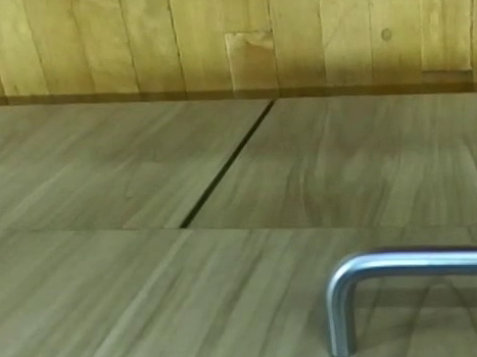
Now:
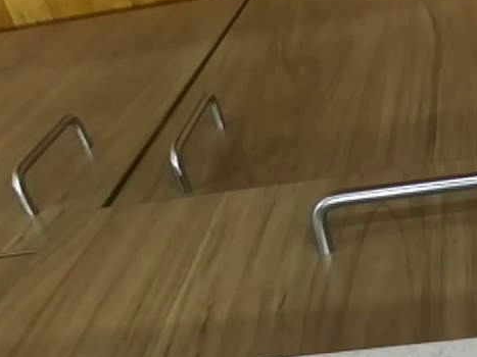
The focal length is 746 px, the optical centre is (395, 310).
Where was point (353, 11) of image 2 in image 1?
[387, 146]
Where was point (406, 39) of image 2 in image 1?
[449, 195]
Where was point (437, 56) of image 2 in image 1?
out of view
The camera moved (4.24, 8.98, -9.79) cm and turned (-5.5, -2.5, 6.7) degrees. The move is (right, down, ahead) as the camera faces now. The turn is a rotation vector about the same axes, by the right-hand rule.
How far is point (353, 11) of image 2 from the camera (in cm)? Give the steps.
Match in image 1: (387, 146)
Lens distortion: small
Corrected for the turn = (387, 146) rotated by (5.5, 2.5, -6.7) degrees = (396, 69)
Parallax in y = 69 - 11 = 58 px
Pixels from centre = 69 - 310 = -241 px
Depth = (focal length · move down - pixels from centre · move ahead) / parallax = (746 · 8.98 - (-241) · (-9.79)) / 58 = (6699.08 - 2359.39) / 58 = 4339.69 / 58 = 74.8 cm
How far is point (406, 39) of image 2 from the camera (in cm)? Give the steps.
Match in image 1: (449, 195)
Lens distortion: small
Corrected for the turn = (449, 195) rotated by (5.5, 2.5, -6.7) degrees = (465, 112)
Parallax in y = 112 - 39 = 73 px
Pixels from centre = 112 - 310 = -198 px
Depth = (focal length · move down - pixels from centre · move ahead) / parallax = (746 · 8.98 - (-198) · (-9.79)) / 73 = (6699.08 - 1938.42) / 73 = 4760.66 / 73 = 65.2 cm
